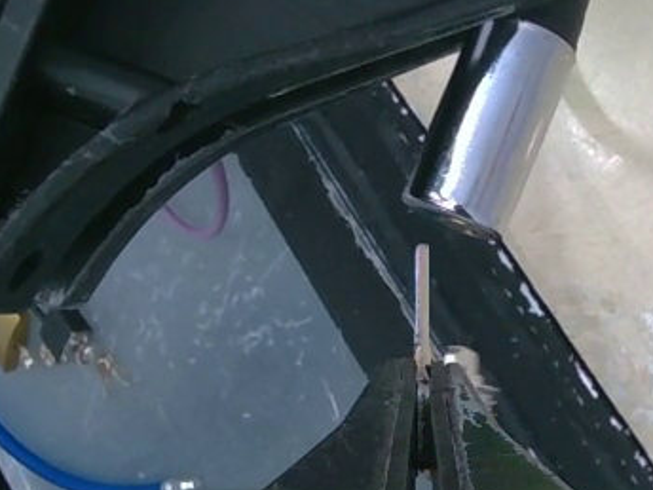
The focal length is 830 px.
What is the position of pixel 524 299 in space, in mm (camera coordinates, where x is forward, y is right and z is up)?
(390, 96, -26)

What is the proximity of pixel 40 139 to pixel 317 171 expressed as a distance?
32.7 cm

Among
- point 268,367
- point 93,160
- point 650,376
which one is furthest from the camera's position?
point 268,367

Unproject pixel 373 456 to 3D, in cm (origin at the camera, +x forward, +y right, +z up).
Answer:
(9.4, 0.6, -2.4)

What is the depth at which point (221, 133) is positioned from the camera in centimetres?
15.9

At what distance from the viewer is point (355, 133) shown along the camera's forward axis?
44.0cm

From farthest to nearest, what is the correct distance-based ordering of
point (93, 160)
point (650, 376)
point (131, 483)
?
point (131, 483) → point (650, 376) → point (93, 160)

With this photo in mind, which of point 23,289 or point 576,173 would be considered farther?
point 576,173

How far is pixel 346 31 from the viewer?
14.0 cm

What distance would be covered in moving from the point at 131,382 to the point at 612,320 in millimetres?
355

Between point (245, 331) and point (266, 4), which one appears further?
point (245, 331)

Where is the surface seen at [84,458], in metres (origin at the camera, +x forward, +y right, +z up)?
(0.646, -0.178, -0.160)

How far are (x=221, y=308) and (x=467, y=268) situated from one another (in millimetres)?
180

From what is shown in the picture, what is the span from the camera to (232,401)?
53.0cm

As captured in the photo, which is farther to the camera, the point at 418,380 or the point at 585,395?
the point at 585,395

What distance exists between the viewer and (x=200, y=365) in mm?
543

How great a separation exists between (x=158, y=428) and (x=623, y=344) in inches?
13.41

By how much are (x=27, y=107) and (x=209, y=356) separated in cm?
42.0

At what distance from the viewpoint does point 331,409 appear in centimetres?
47.6

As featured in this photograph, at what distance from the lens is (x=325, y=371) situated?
0.47 meters

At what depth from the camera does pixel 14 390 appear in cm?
69.7

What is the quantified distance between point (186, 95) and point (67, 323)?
0.51 meters

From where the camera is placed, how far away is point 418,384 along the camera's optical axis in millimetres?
126
